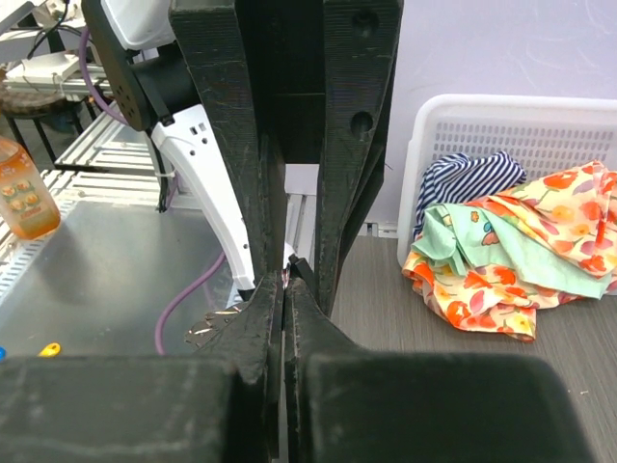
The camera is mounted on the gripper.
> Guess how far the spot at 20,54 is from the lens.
Approximately 51.1 cm.
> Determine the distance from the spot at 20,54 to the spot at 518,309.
Estimated: 72.4 cm.
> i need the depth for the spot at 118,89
Its depth is about 40.0 cm.
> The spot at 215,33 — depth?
The depth is 12.4 cm.
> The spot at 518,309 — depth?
Its depth is about 56.3 cm.
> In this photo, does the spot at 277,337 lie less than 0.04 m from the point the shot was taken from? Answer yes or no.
No
